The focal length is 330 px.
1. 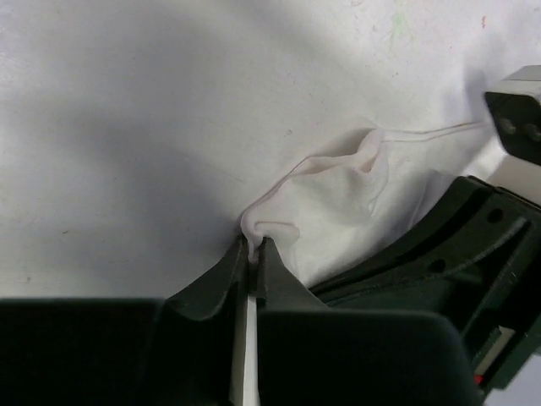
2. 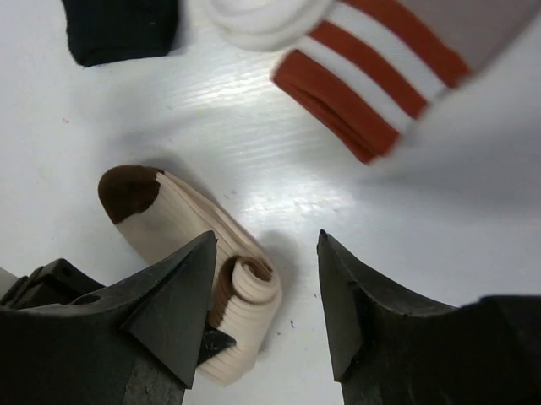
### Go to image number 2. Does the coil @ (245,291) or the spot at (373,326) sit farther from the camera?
The coil @ (245,291) is farther.

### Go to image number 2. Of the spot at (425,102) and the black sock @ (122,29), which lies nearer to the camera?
The spot at (425,102) is closer.

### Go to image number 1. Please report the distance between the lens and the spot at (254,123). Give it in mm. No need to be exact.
Around 128 millimetres.

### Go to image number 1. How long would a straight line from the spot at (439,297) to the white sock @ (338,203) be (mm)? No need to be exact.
The distance is about 71 millimetres.

